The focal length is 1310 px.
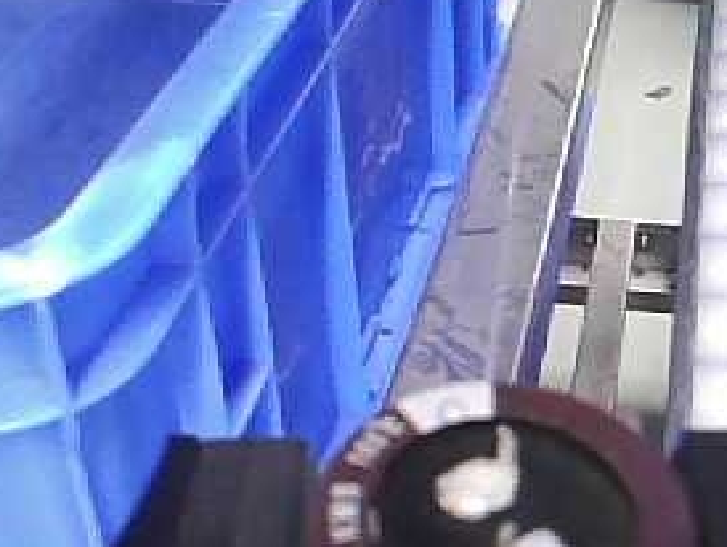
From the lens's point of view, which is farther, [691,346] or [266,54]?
[691,346]

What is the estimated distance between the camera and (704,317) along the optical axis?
477mm

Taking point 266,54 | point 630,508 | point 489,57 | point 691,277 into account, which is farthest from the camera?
point 489,57

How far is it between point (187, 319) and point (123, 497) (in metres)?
0.034

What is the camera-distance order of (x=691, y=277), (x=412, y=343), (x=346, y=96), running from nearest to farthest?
(x=346, y=96) < (x=412, y=343) < (x=691, y=277)

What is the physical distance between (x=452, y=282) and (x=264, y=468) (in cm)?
34.4

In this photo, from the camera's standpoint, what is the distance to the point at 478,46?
0.543 metres

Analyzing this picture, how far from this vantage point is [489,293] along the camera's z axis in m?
0.444

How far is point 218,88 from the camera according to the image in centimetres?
25.8

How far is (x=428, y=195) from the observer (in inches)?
19.63

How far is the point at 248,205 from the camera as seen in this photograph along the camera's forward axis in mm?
283

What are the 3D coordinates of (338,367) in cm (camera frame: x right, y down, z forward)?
(-0.7, 2.7, 38.8)

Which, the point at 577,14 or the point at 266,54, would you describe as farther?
the point at 577,14

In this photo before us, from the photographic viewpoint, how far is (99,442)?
0.798 ft

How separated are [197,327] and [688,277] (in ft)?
0.905

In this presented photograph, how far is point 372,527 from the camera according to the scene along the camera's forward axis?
0.320ft

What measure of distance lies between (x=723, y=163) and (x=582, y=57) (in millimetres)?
75

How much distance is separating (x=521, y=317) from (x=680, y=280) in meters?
0.095

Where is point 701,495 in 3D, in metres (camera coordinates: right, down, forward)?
(0.026, 0.017, 0.103)

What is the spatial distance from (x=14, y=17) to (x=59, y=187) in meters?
0.147

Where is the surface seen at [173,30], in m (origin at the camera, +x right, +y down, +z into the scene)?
(-0.086, -0.111, 0.619)

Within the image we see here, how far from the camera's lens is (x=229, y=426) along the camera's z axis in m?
0.295
